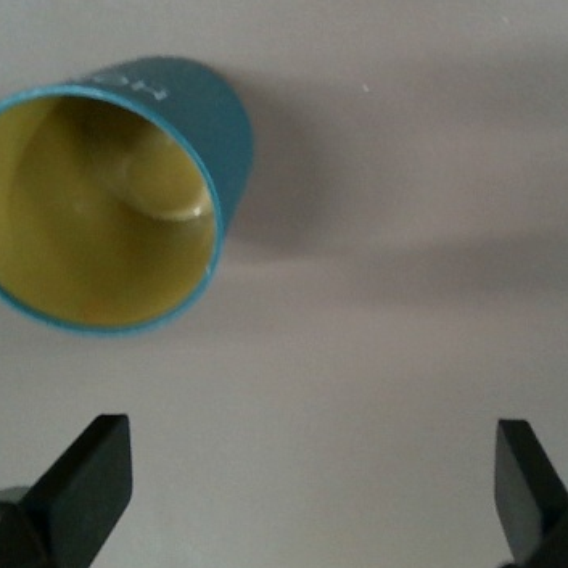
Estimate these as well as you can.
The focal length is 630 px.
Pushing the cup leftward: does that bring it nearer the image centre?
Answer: No
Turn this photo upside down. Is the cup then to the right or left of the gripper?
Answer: Right
